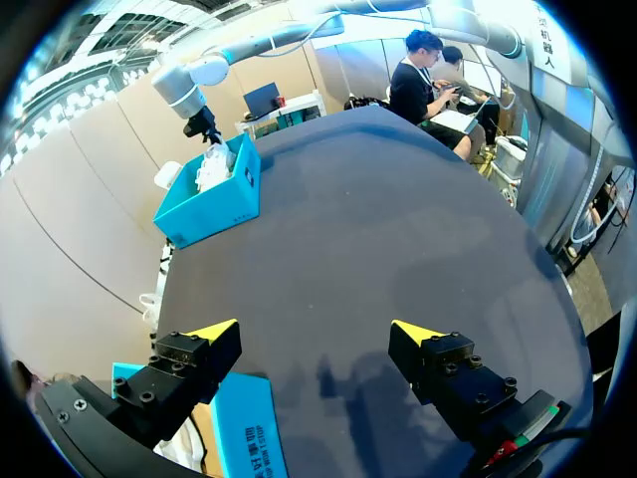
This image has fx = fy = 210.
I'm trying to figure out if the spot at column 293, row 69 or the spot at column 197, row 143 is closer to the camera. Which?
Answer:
spot at column 293, row 69
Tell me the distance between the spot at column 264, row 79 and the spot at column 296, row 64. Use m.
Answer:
0.39
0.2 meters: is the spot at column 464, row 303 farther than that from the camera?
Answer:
Yes.
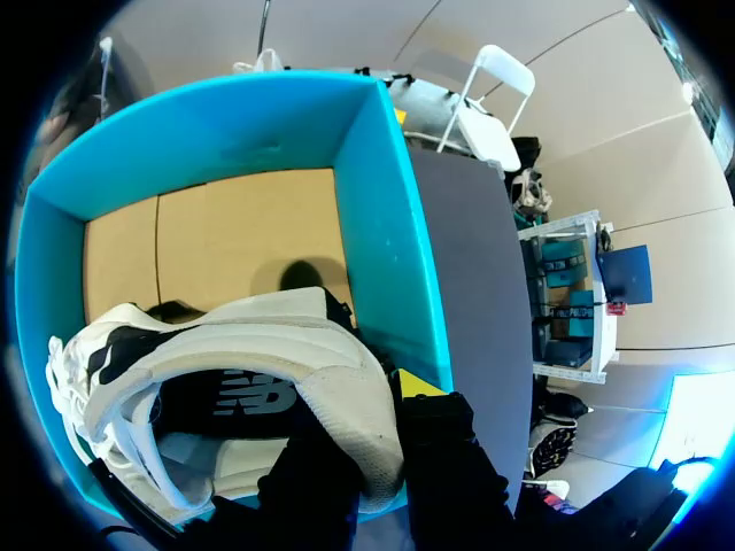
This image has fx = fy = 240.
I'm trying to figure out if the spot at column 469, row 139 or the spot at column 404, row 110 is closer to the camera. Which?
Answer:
spot at column 469, row 139
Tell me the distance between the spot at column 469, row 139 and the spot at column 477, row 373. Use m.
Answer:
0.99
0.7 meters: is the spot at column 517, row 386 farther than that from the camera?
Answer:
No.
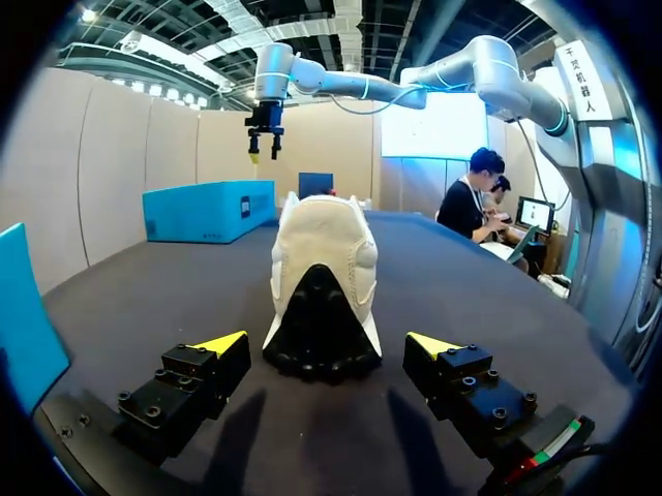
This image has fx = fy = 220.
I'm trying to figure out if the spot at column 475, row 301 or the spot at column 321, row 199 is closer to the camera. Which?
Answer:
spot at column 321, row 199
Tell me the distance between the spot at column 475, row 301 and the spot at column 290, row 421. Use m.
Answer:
0.26
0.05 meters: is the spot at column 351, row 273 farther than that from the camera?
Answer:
Yes.
